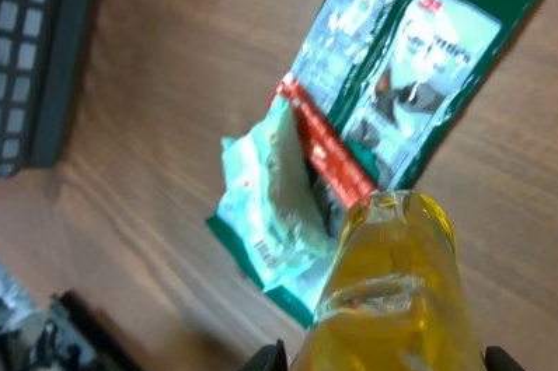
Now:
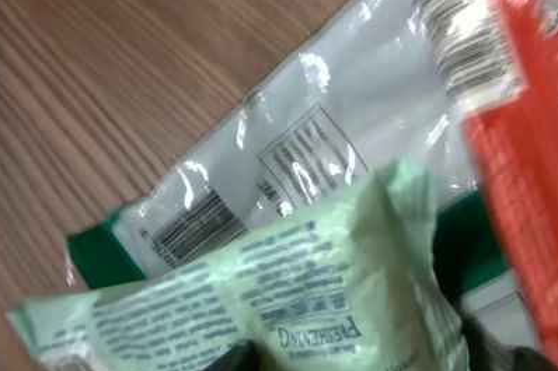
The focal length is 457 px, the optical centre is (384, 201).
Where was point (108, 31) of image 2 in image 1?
[201, 143]
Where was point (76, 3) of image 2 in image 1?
[189, 137]
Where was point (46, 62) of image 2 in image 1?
[181, 161]
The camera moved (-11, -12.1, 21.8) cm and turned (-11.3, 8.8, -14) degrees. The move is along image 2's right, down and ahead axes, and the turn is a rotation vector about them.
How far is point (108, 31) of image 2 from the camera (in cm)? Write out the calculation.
Same point in image 1: (201, 143)
Lens distortion: small
Without the rotation = (201, 143) rotated by (11.3, -8.8, 14) degrees = (135, -19)
Disparity in y = -19 - 31 = -50 px
Pixels from centre = -19 - 201 = -220 px
Depth = (focal length · move down - pixels from centre · move ahead) / disparity = (457 · (-12.1) - (-220) · 21.8) / (-50) = (-5529.7 - (-4796)) / (-50) = -733.7 / (-50) = 14.7 cm
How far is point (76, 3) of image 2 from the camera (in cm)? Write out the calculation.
Same point in image 1: (189, 137)
Lens distortion: small
Without the rotation = (189, 137) rotated by (11.3, -8.8, 14) degrees = (121, -30)
Disparity in x = 121 - 76 = 45 px
Pixels from centre = 121 - 384 = -263 px
Depth = (focal length · move right - pixels from centre · move ahead) / disparity = (457 · (-11) - (-263) · 21.8) / 45 = (-5027 - (-5733.4)) / 45 = 706.4 / 45 = 15.7 cm
